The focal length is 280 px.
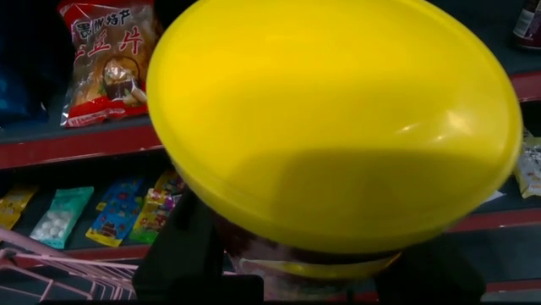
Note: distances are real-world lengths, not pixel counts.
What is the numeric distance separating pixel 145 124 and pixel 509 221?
2.828 ft

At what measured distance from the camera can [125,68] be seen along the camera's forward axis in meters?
0.447

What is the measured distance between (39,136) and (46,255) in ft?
0.785

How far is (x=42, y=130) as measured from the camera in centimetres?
48.8

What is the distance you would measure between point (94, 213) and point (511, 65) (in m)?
1.080

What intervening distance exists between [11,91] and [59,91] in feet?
0.281

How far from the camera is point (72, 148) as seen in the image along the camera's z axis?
18.09 inches

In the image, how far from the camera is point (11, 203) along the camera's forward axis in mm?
1015

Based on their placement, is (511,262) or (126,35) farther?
(511,262)

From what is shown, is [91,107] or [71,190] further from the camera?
[71,190]

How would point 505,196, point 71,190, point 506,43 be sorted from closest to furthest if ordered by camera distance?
point 506,43, point 505,196, point 71,190

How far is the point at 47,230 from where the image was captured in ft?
2.786

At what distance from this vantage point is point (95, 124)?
1.508 feet

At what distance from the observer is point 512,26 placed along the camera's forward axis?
1.488 ft

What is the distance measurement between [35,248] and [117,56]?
40.2 centimetres

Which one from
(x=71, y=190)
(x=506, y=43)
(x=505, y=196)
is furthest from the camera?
(x=71, y=190)

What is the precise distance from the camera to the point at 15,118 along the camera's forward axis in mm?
500

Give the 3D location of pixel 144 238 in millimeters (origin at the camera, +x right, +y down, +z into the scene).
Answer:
(-355, 217, 750)

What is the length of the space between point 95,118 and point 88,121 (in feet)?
0.056

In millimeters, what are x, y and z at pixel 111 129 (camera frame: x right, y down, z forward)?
(-266, -49, 446)

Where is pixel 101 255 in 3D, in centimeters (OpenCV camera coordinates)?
(-49.7, 27.8, 78.8)

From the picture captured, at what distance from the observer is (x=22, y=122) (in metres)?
0.513

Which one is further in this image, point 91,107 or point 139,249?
point 139,249
